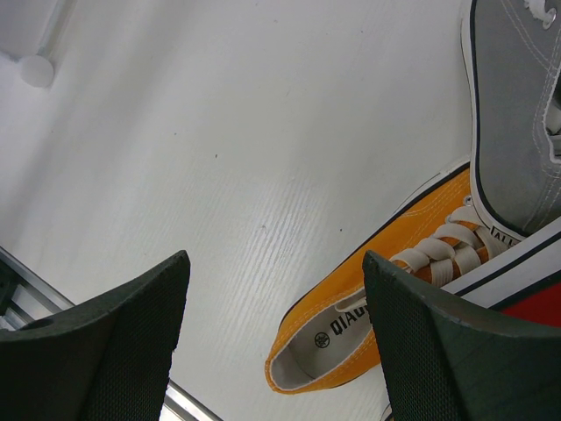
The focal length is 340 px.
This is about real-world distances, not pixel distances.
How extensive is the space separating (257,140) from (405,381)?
0.249 metres

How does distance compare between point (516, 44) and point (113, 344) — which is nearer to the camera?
point (113, 344)

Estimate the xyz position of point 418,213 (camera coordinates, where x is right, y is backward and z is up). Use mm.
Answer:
(94, -229, -1)

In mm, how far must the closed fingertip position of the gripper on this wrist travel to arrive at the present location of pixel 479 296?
93

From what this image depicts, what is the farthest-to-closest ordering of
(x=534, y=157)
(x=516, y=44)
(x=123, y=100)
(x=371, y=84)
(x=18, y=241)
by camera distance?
1. (x=18, y=241)
2. (x=123, y=100)
3. (x=371, y=84)
4. (x=516, y=44)
5. (x=534, y=157)

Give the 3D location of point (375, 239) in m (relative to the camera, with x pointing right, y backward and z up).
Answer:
(0.067, -0.239, -0.019)

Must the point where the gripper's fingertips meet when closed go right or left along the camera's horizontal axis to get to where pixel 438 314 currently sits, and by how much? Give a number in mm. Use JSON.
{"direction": "right", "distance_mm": 40}

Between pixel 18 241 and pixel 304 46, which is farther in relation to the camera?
pixel 18 241

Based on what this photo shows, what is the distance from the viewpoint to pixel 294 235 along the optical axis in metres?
0.293

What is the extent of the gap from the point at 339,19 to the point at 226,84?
11.8 centimetres

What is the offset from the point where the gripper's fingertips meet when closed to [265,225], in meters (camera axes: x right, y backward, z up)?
(-0.010, -0.153, 0.008)

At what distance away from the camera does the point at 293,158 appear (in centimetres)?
30.0

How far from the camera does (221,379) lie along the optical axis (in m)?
0.301

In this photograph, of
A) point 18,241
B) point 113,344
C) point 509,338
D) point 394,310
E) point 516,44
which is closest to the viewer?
point 509,338

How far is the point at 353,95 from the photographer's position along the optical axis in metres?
0.288

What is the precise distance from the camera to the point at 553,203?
144 mm

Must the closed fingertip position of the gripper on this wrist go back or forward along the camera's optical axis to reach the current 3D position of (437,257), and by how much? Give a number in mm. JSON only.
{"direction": "forward", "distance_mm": 46}

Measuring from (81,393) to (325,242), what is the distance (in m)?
0.229

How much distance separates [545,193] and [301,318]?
0.149 m

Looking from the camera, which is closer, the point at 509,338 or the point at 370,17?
the point at 509,338

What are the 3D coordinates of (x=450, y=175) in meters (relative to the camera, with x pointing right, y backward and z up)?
(0.117, -0.233, 0.024)

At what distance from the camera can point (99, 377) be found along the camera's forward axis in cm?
7.5

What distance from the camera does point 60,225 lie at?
1.260ft

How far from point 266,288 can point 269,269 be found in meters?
0.016

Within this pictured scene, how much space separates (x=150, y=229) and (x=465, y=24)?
31.8 cm

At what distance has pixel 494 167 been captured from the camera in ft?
0.582

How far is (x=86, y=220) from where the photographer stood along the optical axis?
37.2 cm
